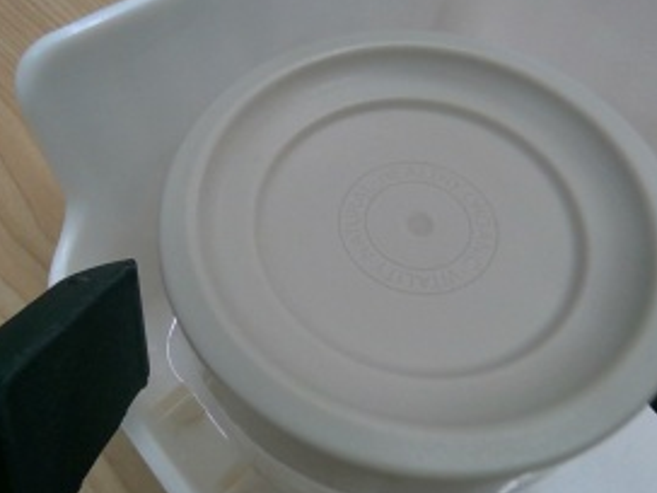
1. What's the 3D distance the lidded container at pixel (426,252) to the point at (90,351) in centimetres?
5.0 centimetres.
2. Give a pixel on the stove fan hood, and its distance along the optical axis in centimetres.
Can't see any stove fan hood.
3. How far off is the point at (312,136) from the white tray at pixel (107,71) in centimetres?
4.8 centimetres.
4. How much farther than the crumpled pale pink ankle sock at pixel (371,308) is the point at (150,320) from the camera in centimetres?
Not in frame.
